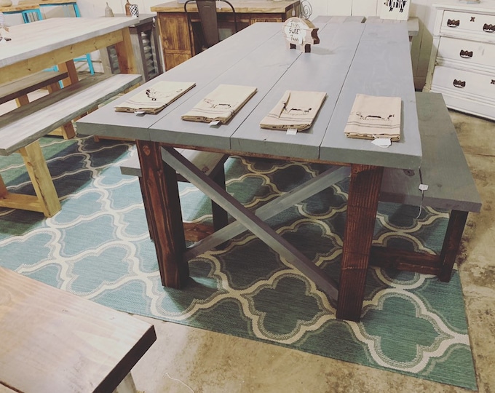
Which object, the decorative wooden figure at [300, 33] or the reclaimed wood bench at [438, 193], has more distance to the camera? The decorative wooden figure.
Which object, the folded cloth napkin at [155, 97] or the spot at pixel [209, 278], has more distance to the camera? The spot at pixel [209, 278].
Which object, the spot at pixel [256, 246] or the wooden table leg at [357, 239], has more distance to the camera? The spot at pixel [256, 246].
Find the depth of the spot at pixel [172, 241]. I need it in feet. 7.7 ft.
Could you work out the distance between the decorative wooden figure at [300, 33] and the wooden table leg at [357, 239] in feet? 3.6 ft.
